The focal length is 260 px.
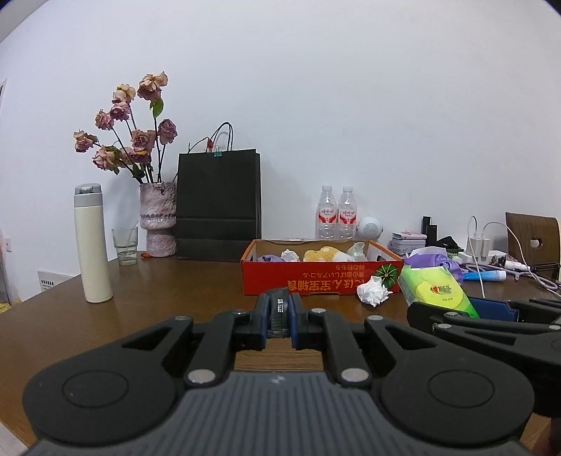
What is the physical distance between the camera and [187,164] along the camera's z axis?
2.417ft

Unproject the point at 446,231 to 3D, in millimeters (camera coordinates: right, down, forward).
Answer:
(616, -15, 839)

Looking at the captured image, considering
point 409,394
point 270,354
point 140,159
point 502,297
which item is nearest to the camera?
point 409,394

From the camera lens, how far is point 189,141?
2.706 feet

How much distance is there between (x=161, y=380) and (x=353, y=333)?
6.6 centimetres

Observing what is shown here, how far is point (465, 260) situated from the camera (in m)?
0.678

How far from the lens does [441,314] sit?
0.436 feet

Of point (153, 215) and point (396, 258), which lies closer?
point (396, 258)

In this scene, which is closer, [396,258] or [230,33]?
[396,258]

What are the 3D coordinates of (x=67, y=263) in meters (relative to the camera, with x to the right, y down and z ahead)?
(-1.022, 0.131, 0.931)

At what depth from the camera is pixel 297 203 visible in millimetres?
847

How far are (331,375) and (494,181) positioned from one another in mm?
1162

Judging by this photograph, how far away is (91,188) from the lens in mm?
381

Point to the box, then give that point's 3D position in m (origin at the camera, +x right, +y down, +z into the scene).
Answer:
[316,282], at (0.066, 0.090, 0.494)

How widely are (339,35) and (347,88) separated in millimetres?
236

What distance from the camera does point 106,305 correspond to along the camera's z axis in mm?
409

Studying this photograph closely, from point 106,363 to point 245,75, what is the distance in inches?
36.83

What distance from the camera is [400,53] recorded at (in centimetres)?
73.2
